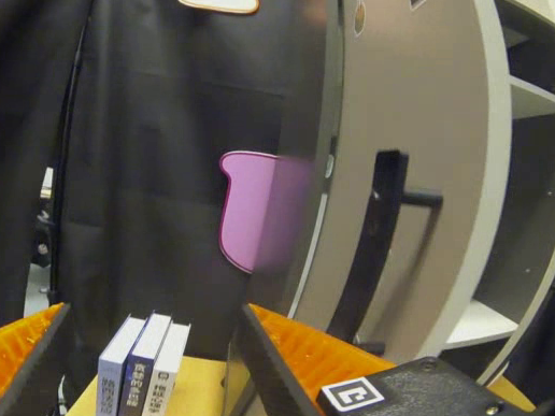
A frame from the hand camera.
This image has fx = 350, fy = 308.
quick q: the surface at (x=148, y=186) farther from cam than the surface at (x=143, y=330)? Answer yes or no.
Yes
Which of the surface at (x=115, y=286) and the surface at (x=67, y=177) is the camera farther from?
surface at (x=115, y=286)
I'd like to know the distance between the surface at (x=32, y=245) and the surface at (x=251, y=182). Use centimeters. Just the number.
46.7
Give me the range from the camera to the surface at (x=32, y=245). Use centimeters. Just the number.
54.5
